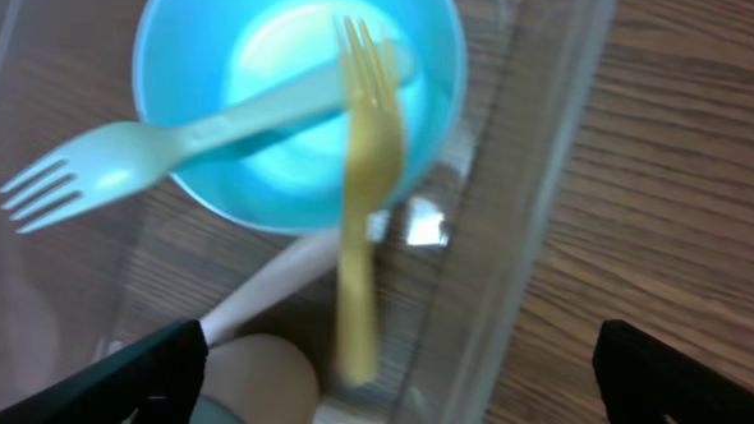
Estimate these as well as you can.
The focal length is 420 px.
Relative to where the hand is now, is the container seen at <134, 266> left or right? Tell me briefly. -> Left.
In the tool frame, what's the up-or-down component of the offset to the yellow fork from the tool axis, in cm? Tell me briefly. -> Estimate: 1.7 centimeters up.
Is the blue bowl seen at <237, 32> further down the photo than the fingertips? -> No.
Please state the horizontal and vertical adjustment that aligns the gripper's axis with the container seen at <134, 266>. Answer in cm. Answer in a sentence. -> It's 14.1 centimeters left and 5.7 centimeters down in the gripper's frame.
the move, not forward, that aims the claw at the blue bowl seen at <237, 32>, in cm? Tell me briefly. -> 6.9 centimeters left and 6.0 centimeters up, roughly.
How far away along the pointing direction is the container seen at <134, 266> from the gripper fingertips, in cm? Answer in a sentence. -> That'd be 11.3 centimeters.
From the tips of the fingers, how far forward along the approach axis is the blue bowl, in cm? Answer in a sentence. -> It's 12.0 centimeters.
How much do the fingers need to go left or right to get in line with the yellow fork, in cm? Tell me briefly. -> Best guess: 0.7 centimeters left.
